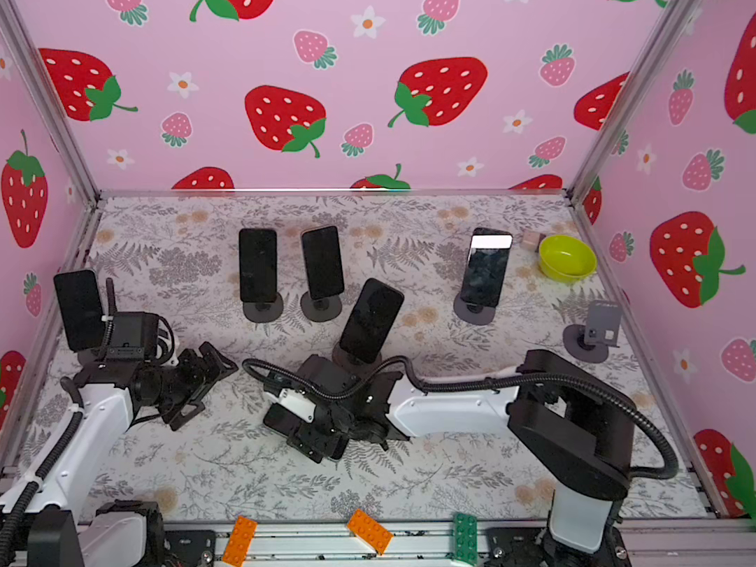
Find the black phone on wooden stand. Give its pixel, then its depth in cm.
(366, 328), 101.6 cm
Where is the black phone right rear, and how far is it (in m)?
(488, 254), 0.959 m
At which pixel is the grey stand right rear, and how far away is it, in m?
(475, 314), 1.022 m
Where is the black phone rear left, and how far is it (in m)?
(259, 258), 0.952 m
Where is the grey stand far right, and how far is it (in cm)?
(602, 329), 92.6 cm
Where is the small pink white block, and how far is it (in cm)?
(530, 238), 112.0 cm
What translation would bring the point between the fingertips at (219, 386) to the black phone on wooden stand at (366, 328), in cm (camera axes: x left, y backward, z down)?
-26.4, -16.2, -7.1
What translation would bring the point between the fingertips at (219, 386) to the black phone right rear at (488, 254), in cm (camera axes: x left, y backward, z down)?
-48.6, -10.5, -22.0
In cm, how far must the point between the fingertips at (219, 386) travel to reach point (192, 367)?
10.8
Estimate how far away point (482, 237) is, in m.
0.954
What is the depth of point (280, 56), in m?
1.005
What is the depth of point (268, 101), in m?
1.084
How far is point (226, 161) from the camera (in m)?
1.207
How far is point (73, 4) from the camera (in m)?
0.925
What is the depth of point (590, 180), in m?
1.222
